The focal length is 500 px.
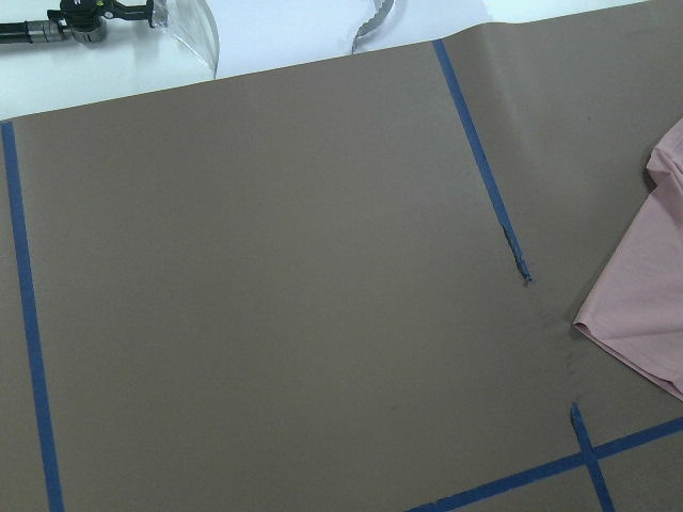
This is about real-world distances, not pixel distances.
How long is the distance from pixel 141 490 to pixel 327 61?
395 mm

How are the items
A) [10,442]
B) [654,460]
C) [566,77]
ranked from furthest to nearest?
1. [566,77]
2. [654,460]
3. [10,442]

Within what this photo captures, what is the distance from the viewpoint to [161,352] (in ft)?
1.279

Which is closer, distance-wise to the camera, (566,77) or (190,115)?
(190,115)

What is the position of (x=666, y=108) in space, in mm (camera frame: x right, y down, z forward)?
(324, -151, 494)

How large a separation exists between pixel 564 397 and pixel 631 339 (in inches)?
3.22

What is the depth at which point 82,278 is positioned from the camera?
398 mm

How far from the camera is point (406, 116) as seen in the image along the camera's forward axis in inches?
18.22

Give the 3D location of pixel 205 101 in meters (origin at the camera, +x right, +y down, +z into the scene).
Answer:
(-0.123, -0.142, 0.447)

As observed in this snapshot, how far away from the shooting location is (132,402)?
379 millimetres

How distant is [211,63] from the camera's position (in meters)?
0.559

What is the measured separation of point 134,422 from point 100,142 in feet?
0.777

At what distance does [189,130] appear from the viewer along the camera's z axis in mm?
439

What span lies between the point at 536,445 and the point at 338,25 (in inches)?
19.46

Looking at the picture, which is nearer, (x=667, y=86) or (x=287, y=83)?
(x=287, y=83)

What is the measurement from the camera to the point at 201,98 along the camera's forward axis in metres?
0.447

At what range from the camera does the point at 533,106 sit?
0.479 metres

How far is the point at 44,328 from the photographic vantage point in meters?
0.386

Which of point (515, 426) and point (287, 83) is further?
point (287, 83)

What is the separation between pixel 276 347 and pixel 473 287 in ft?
0.571

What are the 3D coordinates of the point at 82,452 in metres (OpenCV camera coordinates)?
(-0.192, 0.144, 0.367)

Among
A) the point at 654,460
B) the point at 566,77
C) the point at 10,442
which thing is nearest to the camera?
the point at 10,442

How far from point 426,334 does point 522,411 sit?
9.9 cm
